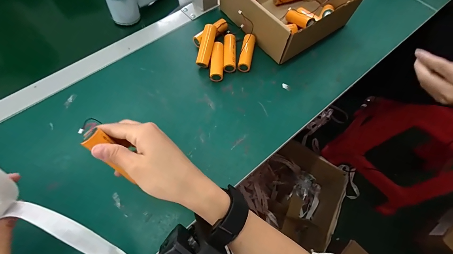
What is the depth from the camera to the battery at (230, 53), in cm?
40.7
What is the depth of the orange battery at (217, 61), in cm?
39.7
